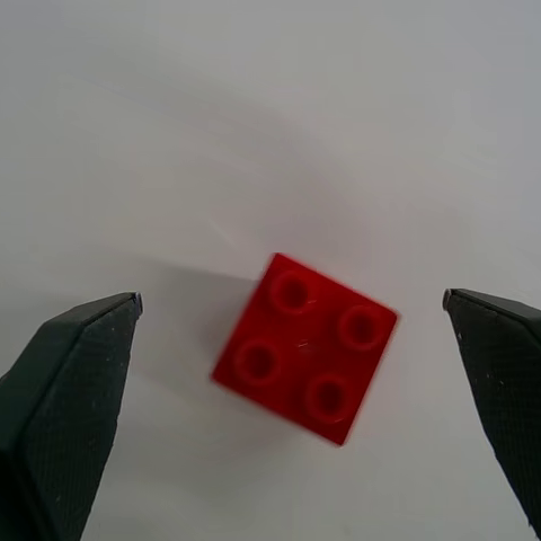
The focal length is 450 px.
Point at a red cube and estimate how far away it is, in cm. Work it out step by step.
Location: (306, 346)
Endpoints: (241, 314), (371, 381)
Apparent span = sqrt((371 - 241)**2 + (381 - 314)**2) = 146 px
Real span ~ 3.3 cm
Depth = focal length * real span / apparent span = 450 * 3.3 / 146 = 10.2 cm
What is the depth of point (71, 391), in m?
0.067
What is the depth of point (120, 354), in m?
0.090
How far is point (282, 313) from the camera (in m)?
0.101
